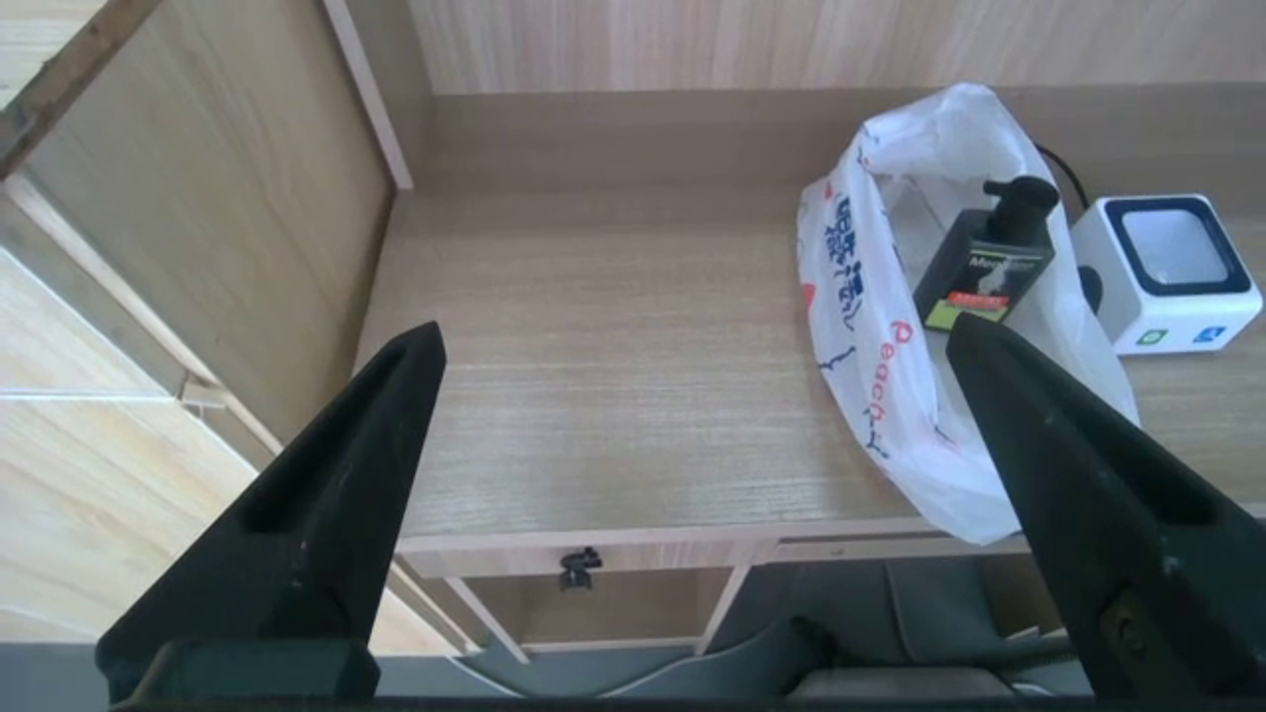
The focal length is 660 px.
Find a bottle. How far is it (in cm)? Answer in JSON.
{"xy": [995, 254], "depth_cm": 44.3}
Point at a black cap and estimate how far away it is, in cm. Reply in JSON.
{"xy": [1025, 196], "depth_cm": 41.4}
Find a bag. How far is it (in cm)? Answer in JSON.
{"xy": [946, 145], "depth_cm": 55.1}
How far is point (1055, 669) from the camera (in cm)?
104.8
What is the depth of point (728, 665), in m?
1.04
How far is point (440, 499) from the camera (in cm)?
43.7
